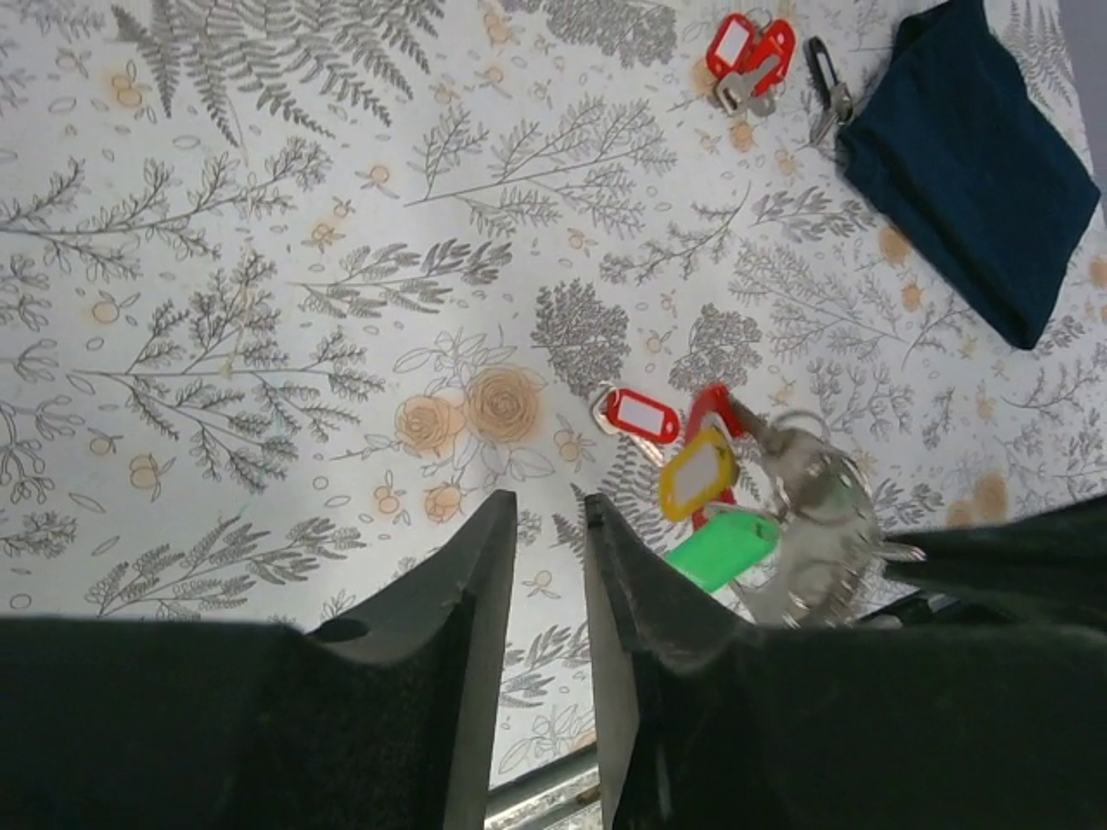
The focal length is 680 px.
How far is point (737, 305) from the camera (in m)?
0.411
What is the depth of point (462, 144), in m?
0.343
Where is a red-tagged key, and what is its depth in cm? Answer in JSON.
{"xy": [635, 414], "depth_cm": 37.0}
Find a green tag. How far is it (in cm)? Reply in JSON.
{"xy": [735, 540], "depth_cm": 20.8}
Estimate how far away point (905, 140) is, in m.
0.452
